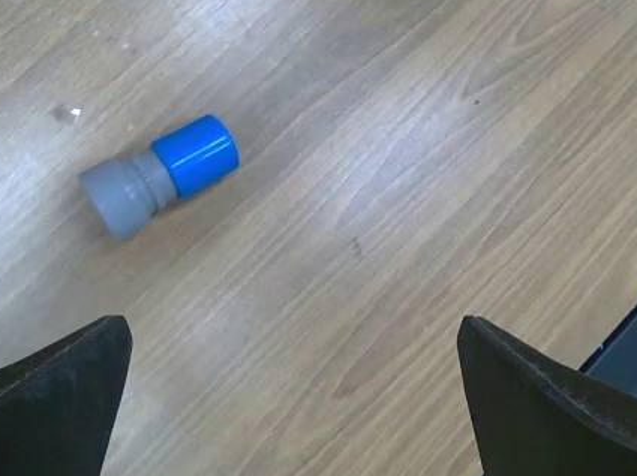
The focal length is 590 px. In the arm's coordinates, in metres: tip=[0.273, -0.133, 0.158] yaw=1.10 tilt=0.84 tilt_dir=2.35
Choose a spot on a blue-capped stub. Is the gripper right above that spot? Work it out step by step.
Blue-capped stub: pixel (198, 154)
Spot straight below the gripper: (207, 269)
Error right in the image ≈ -0.008 m
Error up in the image ≈ 0.052 m
Image right, in the arm's axes = (cos(yaw), sin(yaw)) = (cos(1.10), sin(1.10)) = (0.454, 0.891)
Image up, in the arm's axes = (-sin(yaw), cos(yaw)) = (-0.891, 0.454)
Move = error right × image right + error up × image up = -0.008 × (0.454, 0.891) + 0.052 × (-0.891, 0.454) = (-0.050, 0.016) m
New position = tip + move = (0.273, -0.133) + (-0.050, 0.016) = (0.223, -0.117) m
Distance to move = √((-0.050)² + 0.016²) = 0.052 m
Lined up (within 0.02 m)? 0.052 ≥ 0.02, so no
